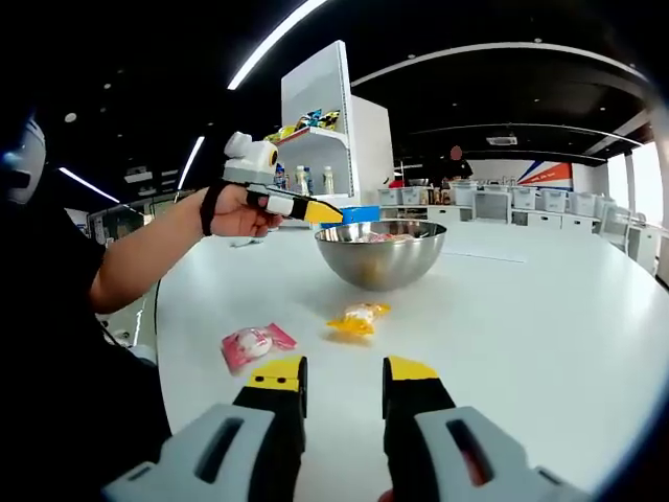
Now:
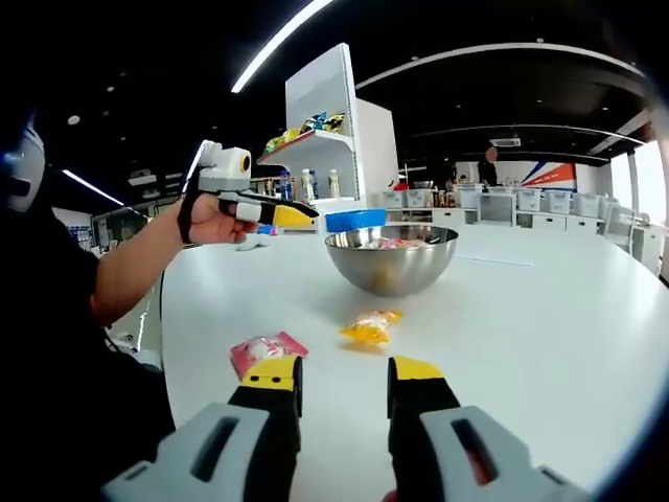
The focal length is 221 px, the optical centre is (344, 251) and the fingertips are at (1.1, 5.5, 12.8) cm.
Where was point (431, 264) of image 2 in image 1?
[418, 257]
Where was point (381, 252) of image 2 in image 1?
[369, 246]
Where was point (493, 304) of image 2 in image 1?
[483, 299]
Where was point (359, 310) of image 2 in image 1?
[347, 303]
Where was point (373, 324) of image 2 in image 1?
[360, 316]
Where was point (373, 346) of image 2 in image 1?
[359, 338]
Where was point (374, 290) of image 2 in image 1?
[363, 284]
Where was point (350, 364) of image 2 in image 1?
[337, 356]
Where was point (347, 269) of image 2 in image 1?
[336, 263]
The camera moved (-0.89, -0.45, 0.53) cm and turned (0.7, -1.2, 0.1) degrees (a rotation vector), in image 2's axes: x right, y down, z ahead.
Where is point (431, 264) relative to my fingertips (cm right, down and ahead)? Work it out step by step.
In image 1: (418, 257)
Lens distortion: small
Corrected for the turn = (418, 257) rotated by (-0.7, 1.2, -0.1) degrees = (423, 260)
Shift in x = 423 − 431 = -8 px, too small to triangulate
Depth by eye ≈ 24.8 cm
Right of the camera ≈ 10.3 cm
Down from the camera ≈ 1.5 cm
Offset = (right, down, depth) − fingertips = (10.3, 1.5, 24.8) − (1.1, 5.5, 12.8) = (9.2, -4.0, 12.0) cm
Between the fingers? no
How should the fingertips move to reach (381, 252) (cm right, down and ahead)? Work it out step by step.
In image 1: (369, 246)
Lens distortion: small
Corrected for the turn = (369, 246) rotated by (-0.7, 1.2, -0.1) degrees = (374, 249)
Shift in x = 374 − 381 = -7 px, too small to triangulate
Depth by eye ≈ 24.0 cm
Right of the camera = (x − centre x) × depth / focal length = (381 − 344) × 24.0 / 221 = 4.0 cm
Down from the camera = (y − centre y) × depth / focal length = (252 − 251) × 24.0 / 221 = 0.1 cm
Offset = (right, down, depth) − fingertips = (4.0, 0.1, 24.0) − (1.1, 5.5, 12.8) = (2.9, -5.4, 11.2) cm
Between the fingers? no
